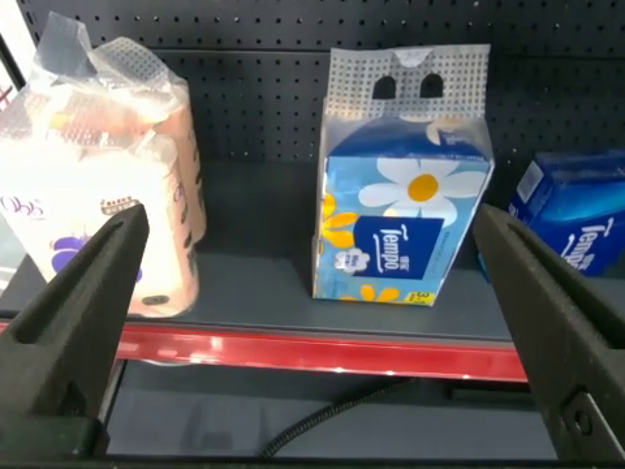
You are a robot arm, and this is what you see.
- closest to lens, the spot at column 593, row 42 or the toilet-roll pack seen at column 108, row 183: the toilet-roll pack seen at column 108, row 183
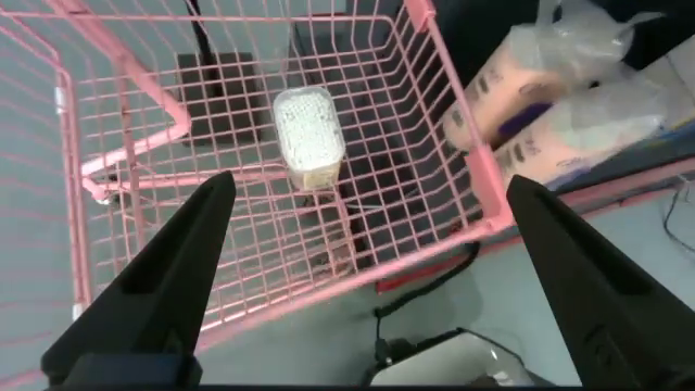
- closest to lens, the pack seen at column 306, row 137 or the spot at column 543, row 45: the pack seen at column 306, row 137
